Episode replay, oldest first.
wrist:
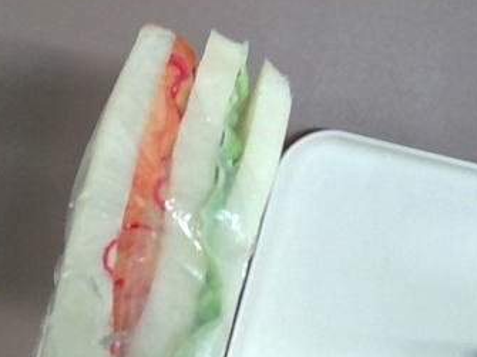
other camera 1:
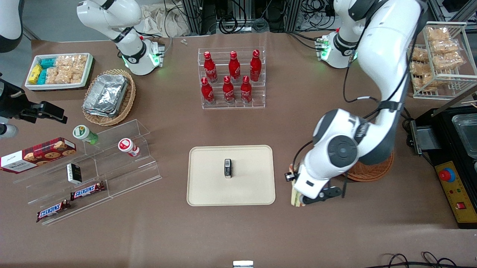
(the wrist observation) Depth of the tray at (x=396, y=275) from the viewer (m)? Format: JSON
{"answer_m": 0.371}
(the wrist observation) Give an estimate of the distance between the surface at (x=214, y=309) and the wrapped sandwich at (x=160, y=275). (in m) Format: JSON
{"answer_m": 0.014}
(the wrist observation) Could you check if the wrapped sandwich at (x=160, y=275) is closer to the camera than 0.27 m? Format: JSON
{"answer": true}
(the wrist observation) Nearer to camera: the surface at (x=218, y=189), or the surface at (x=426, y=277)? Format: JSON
{"answer": "surface at (x=218, y=189)"}
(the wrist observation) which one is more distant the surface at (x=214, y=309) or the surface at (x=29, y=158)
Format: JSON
{"answer": "surface at (x=29, y=158)"}
